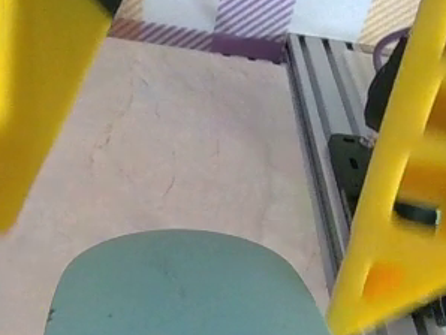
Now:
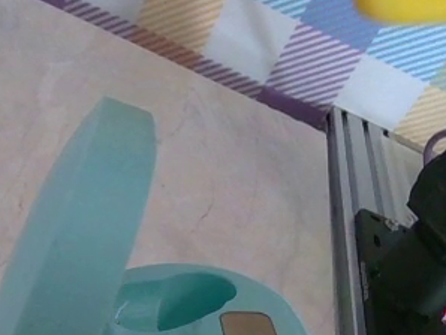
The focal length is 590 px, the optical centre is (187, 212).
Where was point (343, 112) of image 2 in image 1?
[300, 37]
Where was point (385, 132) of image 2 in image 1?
[348, 45]
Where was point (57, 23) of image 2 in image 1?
out of view
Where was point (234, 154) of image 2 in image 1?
[190, 116]
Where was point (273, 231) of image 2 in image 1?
[243, 183]
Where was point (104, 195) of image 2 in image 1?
moved
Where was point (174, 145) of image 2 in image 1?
[126, 125]
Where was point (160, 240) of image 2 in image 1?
[127, 226]
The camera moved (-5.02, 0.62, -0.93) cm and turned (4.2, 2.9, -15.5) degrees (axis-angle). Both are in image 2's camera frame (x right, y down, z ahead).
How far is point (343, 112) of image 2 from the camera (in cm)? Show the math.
Same point in image 1: (300, 37)
Lens distortion: small
Corrected for the turn = (300, 37) rotated by (-4.2, -2.9, 15.5) degrees = (304, 115)
Shift in x = 304 - 343 = -39 px
Pixels from centre = 304 - 187 = 117 px
Depth = (focal length * move right - pixels from centre * move ahead) / shift = (590 * (-5.02) - 117 * (-0.93)) / (-39) = (-2961.8 - (-108.81)) / (-39) = -2852.99 / (-39) = 73.2 cm
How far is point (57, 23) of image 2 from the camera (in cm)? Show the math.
Same point in image 1: out of view, so can't triangulate
Depth by eye ~ 61.0 cm
